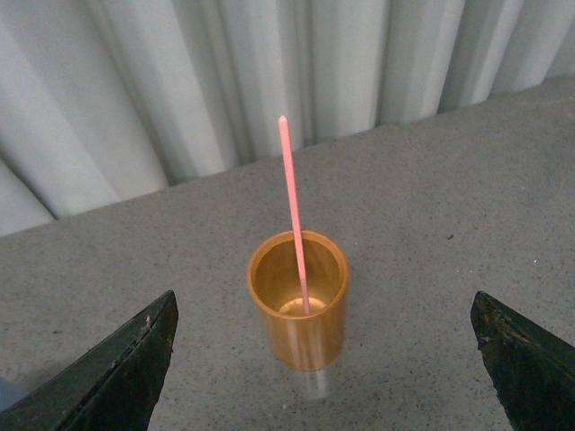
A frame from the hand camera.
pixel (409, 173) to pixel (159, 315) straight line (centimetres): 49
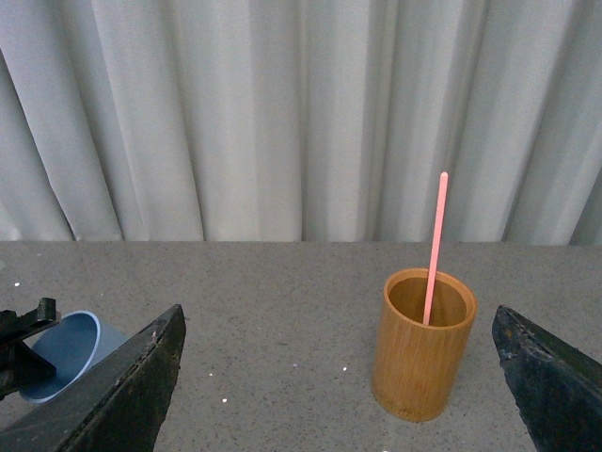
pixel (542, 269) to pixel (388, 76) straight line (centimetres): 39
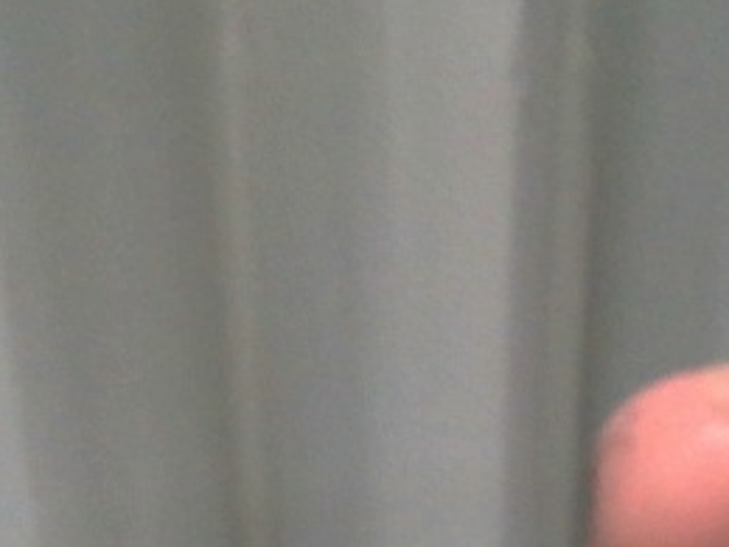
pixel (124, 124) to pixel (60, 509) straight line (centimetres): 12
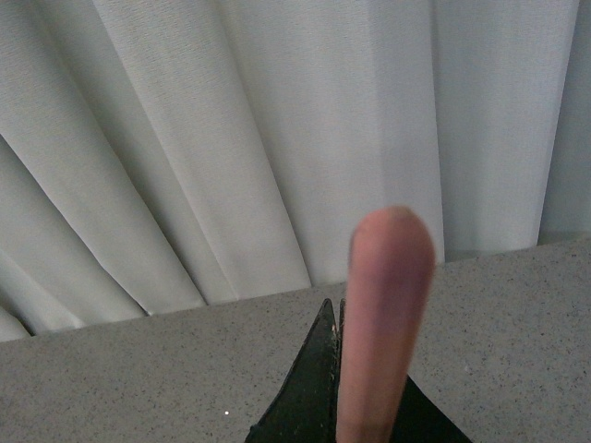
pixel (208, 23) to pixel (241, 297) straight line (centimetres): 32
